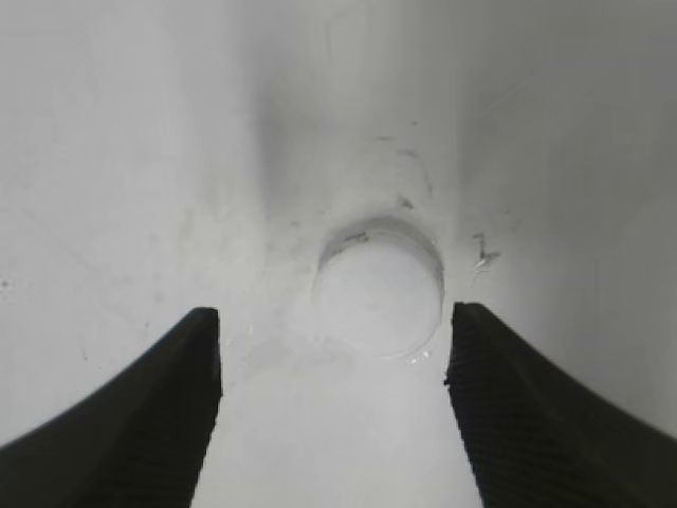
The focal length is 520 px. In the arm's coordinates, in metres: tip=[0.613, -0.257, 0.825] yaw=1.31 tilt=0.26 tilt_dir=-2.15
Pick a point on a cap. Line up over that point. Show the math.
Cap: pixel (379, 288)
Going straight down, the gripper lands at: (362, 283)
Gap right in the image ~ 0.005 m
Gap up in the image ~ -0.002 m
Image right, in the arm's axes = (cos(yaw), sin(yaw)) = (cos(1.31), sin(1.31)) = (0.258, 0.966)
Image up, in the arm's axes = (-sin(yaw), cos(yaw)) = (-0.966, 0.258)
Move = gap right * image right + gap up * image up = 0.005 * (0.258, 0.966) + (-0.002) * (-0.966, 0.258) = (0.003, 0.004) m
Goal = tip + move = (0.613, -0.257) + (0.003, 0.004) = (0.616, -0.253) m
Length of the move = sqrt(0.003**2 + 0.004**2) = 0.005 m
Lined up already (within 0.02 m)? 0.005 < 0.02, so yes
